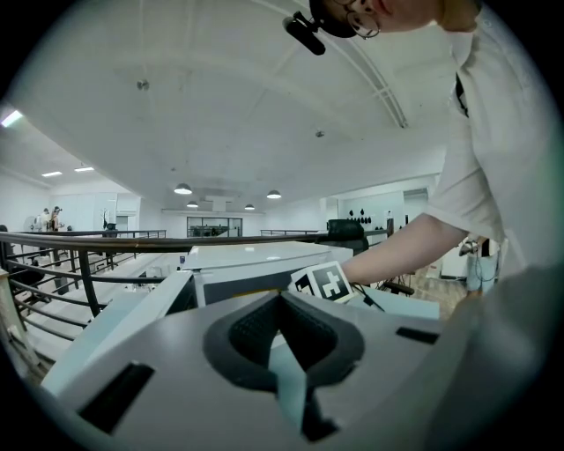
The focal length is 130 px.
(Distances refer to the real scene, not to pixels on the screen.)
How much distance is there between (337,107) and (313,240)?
3038 millimetres

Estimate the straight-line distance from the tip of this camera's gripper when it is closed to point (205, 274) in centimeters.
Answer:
17.9

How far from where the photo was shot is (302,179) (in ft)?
16.103

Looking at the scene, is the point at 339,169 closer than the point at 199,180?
Yes

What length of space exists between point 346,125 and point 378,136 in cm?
98.1

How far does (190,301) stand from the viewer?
0.158 metres

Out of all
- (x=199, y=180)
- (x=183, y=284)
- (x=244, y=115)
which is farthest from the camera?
(x=199, y=180)

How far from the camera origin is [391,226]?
261.0cm

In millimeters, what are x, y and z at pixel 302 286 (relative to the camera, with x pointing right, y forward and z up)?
(32, 192, -95)

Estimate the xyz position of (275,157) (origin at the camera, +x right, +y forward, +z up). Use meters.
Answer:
(-0.203, 4.074, 2.231)

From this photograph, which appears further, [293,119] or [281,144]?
[281,144]

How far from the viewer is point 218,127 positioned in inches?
102.38

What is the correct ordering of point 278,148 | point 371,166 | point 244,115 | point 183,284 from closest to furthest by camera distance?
point 183,284
point 244,115
point 371,166
point 278,148

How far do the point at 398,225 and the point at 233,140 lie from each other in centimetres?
594.0

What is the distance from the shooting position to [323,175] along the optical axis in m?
4.182

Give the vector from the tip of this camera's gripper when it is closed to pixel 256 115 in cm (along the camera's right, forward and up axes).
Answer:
(-58.3, 235.9, 251.9)

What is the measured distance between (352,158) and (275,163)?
2.500 m

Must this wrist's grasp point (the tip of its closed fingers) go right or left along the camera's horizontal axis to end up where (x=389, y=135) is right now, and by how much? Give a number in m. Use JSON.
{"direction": "right", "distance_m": 2.776}

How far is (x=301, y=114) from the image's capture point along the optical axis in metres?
2.471

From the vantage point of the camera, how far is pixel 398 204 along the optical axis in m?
3.782

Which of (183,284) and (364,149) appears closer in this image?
(183,284)

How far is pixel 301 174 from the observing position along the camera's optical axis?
4.914 meters

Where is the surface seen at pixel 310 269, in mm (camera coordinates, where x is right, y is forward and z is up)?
(43, 188, -66)

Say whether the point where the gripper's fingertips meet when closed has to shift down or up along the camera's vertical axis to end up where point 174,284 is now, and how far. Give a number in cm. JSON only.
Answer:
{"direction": "down", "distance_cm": 2.6}

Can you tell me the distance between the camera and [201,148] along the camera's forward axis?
3.155 m

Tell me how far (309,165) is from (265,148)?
1.806m

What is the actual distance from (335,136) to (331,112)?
837 millimetres
